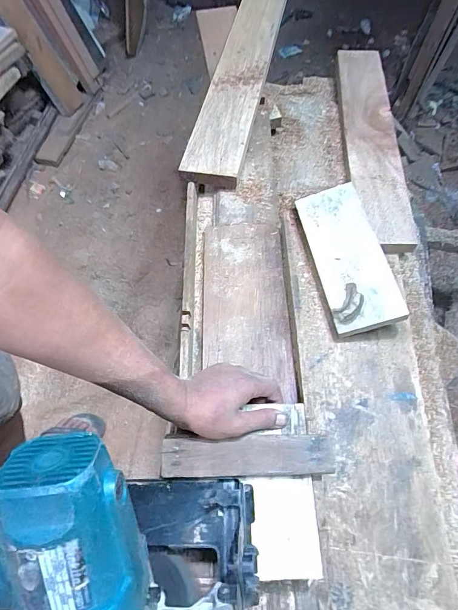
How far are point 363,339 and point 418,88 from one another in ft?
4.831

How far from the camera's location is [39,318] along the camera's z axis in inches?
11.71

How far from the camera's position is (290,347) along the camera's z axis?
515 mm

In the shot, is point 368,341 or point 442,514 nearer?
point 442,514

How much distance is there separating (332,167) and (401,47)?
196.1 centimetres

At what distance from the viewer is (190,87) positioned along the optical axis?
6.090 ft

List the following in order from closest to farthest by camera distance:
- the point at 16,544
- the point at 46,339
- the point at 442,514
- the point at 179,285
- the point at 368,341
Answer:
1. the point at 16,544
2. the point at 46,339
3. the point at 442,514
4. the point at 368,341
5. the point at 179,285

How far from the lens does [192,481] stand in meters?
0.415

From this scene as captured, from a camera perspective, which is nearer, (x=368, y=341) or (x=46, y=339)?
(x=46, y=339)

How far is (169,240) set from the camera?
4.769ft

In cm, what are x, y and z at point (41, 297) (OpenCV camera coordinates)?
(-15.1, -0.6, 29.6)

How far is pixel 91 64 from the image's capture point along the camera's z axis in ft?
5.964

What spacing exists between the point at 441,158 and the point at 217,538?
6.155 feet

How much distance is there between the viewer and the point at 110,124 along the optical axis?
5.837 ft

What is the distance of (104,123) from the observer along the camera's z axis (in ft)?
5.818

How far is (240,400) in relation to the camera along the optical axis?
41.4 centimetres

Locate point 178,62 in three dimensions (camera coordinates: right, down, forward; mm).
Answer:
(-282, -1350, 2051)

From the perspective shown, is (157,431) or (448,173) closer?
(157,431)

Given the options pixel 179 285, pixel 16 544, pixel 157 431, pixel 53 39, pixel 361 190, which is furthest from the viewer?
pixel 53 39

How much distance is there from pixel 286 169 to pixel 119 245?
860 mm

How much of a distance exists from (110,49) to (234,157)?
2.140 m

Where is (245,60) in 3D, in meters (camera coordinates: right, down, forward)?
(0.037, -0.545, 0.820)

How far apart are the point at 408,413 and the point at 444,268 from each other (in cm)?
74.7
